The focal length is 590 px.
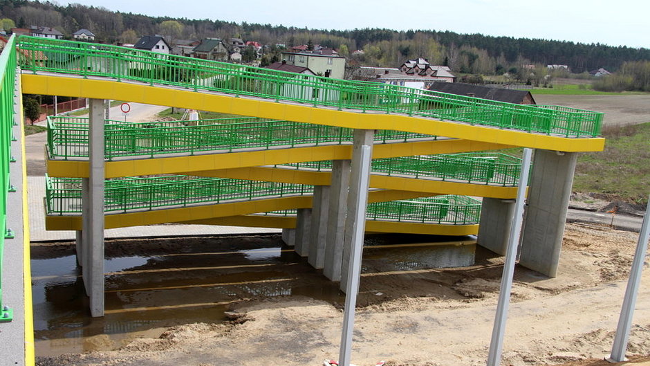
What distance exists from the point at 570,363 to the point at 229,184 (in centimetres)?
1082

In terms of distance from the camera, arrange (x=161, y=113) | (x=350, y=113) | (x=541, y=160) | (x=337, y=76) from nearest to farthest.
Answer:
(x=350, y=113)
(x=541, y=160)
(x=161, y=113)
(x=337, y=76)

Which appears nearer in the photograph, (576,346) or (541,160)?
(576,346)

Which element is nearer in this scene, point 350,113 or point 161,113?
point 350,113

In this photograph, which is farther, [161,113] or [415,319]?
[161,113]

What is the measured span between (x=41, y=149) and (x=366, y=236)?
66.3 ft

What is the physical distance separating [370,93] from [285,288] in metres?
6.19

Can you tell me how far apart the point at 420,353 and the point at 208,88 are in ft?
26.3

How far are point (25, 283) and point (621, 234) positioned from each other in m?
26.3

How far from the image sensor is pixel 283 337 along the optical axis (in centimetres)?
1387

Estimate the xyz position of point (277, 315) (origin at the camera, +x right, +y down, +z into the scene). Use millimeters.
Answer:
(-1213, 3383, 15203)

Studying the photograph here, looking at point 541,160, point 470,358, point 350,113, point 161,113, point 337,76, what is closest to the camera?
point 470,358

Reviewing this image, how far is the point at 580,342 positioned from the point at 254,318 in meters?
7.93

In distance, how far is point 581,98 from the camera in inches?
3142

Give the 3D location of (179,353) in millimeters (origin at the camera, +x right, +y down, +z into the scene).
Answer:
(-3113, 3638, 12695)

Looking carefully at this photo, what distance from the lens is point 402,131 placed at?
1680 cm

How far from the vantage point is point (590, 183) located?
34.1 m

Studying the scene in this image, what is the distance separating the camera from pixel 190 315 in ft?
49.8

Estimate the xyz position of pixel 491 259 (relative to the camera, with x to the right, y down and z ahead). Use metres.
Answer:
(6.16, 2.83, 21.91)

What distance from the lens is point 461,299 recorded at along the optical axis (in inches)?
691

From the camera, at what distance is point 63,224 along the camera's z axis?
16266 millimetres

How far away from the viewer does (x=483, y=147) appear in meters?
20.1

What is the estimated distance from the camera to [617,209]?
29641mm
